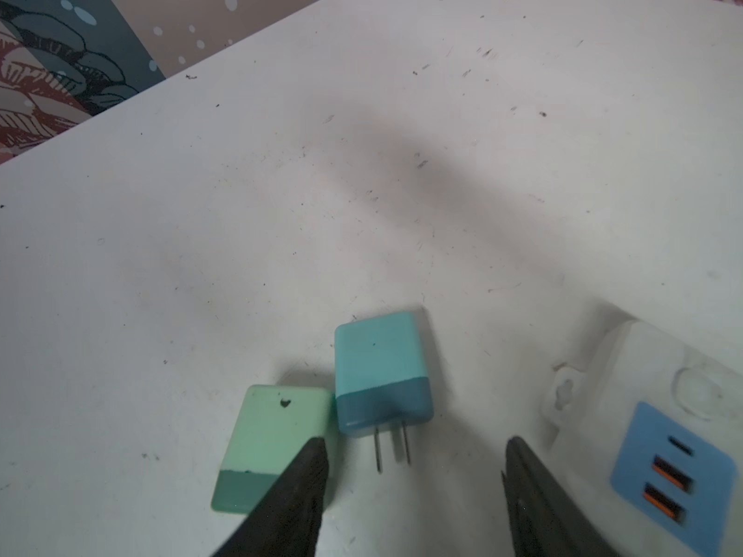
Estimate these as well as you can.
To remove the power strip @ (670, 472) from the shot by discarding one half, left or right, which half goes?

right

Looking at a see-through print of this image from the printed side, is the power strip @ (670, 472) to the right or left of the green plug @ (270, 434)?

right

